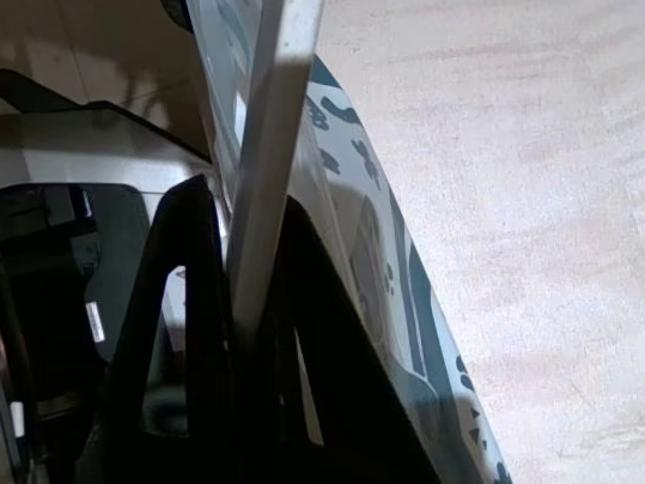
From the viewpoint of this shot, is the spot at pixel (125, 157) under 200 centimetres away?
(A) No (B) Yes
B
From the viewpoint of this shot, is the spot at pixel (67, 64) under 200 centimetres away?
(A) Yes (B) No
A
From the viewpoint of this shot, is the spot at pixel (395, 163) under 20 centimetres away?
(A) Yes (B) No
B
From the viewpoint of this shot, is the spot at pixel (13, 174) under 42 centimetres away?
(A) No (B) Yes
A
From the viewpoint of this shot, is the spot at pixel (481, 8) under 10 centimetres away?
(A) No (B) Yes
A
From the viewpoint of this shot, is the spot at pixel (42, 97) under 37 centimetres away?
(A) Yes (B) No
B
